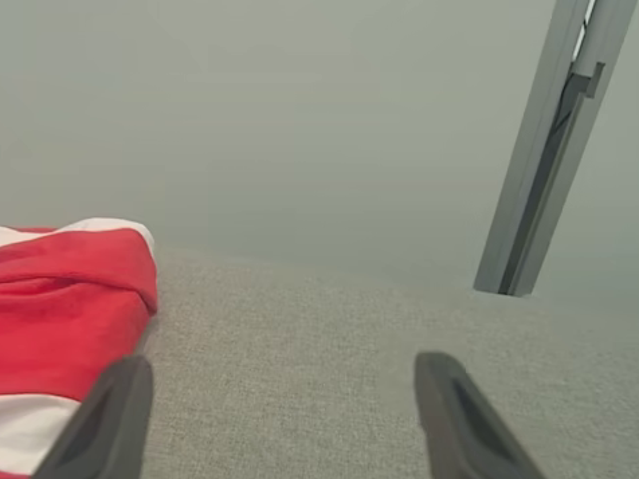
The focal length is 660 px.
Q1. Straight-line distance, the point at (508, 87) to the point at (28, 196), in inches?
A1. 21.5 inches.

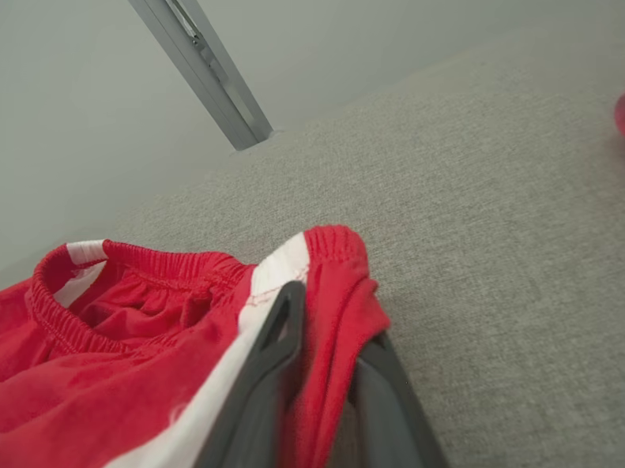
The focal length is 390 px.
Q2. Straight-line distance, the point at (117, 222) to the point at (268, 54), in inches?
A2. 13.0 inches.

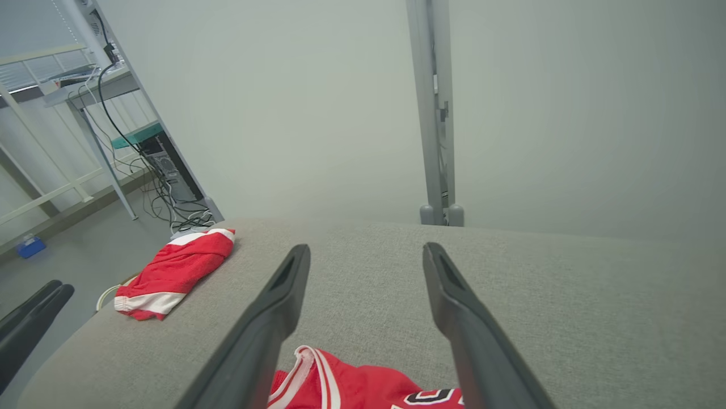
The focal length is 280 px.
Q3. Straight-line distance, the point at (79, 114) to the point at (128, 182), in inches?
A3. 35.7 inches.

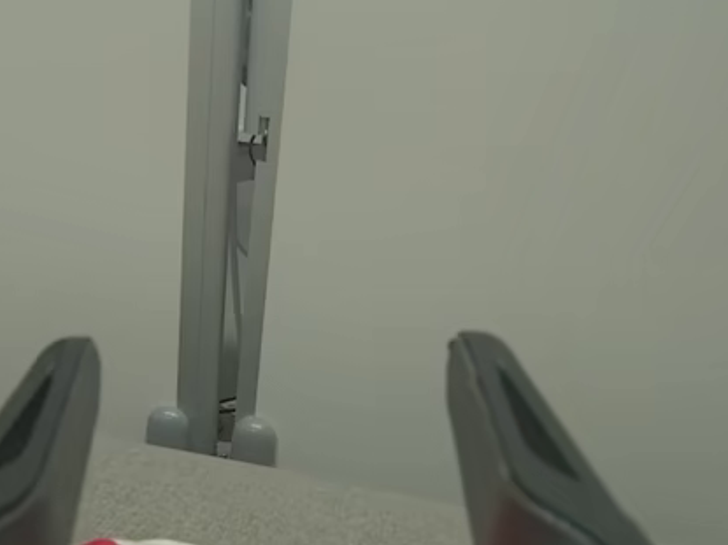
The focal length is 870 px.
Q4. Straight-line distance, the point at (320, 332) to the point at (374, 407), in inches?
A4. 3.0 inches.

